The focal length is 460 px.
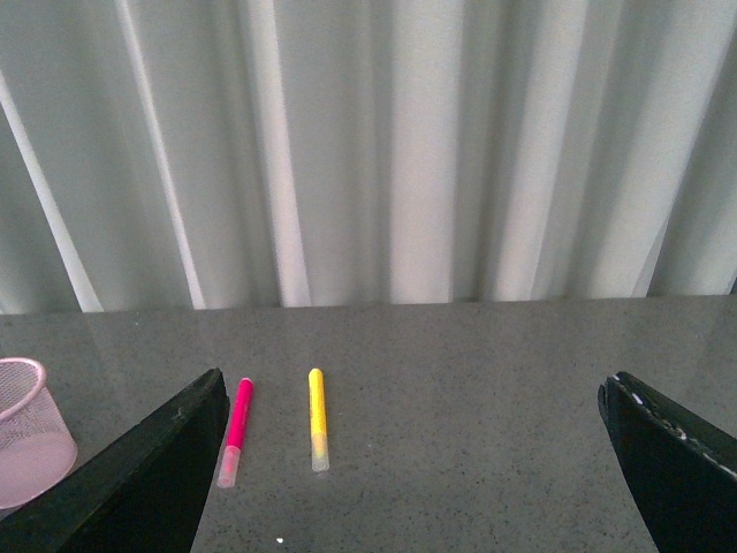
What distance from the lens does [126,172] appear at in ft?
1.974

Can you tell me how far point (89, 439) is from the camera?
0.455 m

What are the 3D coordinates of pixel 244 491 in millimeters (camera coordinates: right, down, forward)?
(-109, 183, 399)

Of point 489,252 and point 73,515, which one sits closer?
point 73,515

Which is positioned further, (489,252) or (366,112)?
(489,252)

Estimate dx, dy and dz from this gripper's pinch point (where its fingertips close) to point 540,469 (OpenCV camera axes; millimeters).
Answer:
(149, 148, 315)

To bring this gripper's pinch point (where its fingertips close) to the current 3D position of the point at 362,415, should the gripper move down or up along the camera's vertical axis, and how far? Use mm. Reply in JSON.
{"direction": "down", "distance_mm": 116}

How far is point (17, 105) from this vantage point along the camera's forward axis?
503mm

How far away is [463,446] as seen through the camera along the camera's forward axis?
0.439 meters

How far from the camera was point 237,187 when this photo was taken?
61.4 cm

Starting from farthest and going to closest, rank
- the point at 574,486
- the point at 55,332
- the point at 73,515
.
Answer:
1. the point at 55,332
2. the point at 574,486
3. the point at 73,515

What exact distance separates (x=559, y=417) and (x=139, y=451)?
1.557ft

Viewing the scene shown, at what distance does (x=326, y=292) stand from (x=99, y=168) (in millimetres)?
337

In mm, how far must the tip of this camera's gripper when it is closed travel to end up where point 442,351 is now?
482

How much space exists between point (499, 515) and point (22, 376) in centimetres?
42.2

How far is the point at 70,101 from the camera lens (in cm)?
53.2

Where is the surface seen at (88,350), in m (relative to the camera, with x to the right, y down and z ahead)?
(-0.361, 0.088, 0.584)

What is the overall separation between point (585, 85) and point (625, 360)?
33.2 cm

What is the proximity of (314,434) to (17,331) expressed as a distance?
472mm

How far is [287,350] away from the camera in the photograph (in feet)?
1.901

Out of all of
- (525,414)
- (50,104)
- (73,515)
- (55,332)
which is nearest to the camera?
(73,515)

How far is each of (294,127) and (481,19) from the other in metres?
0.246

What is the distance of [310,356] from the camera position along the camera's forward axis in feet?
1.866

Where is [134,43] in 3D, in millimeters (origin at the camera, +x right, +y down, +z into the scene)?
(-251, -255, 484)

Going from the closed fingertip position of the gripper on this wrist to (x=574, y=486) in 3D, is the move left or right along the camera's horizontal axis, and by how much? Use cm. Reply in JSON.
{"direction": "right", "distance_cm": 17.2}

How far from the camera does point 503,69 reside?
54.9 cm
